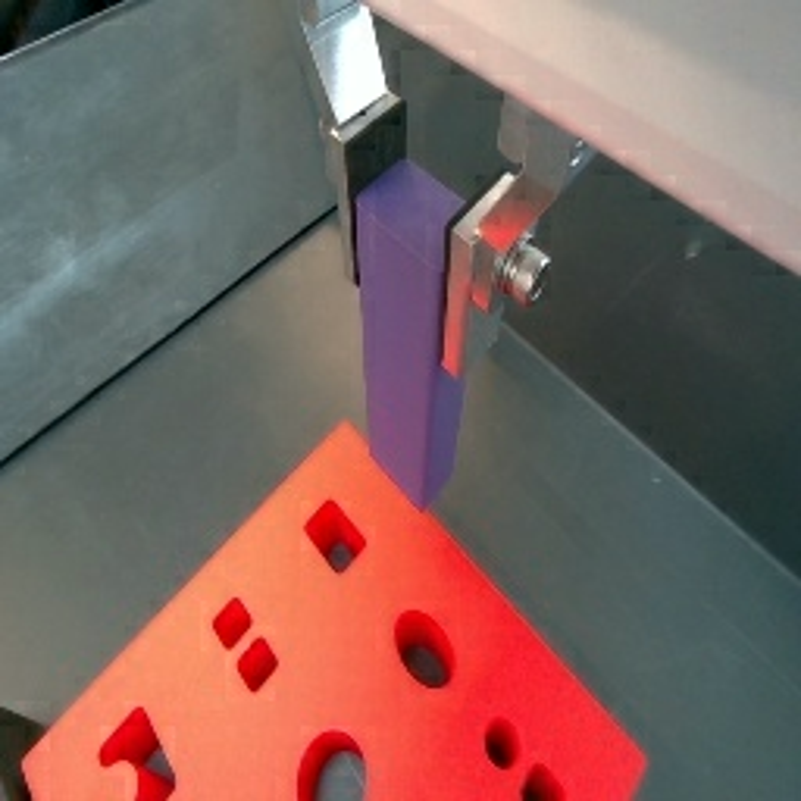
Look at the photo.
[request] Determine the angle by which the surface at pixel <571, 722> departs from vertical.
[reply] 90 deg
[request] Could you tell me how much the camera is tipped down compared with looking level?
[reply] 54 deg
